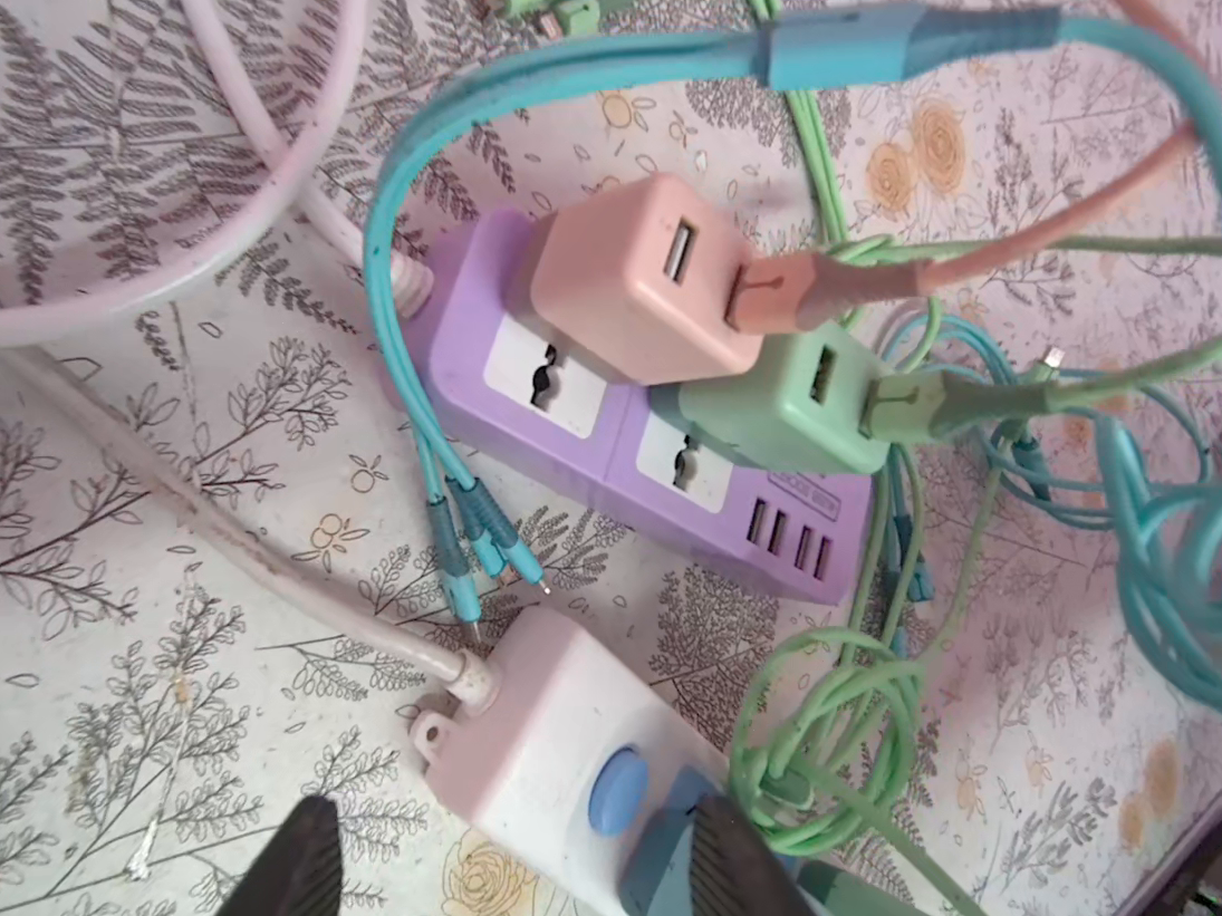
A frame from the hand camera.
1. If y coordinates were measured upward from the bottom edge of the photo, which of the purple power strip or the plug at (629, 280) would have the larger y?
The plug.
2. To stretch a string straight from the camera to one object, which needs the shorter string, the purple power strip or the plug?
The plug.
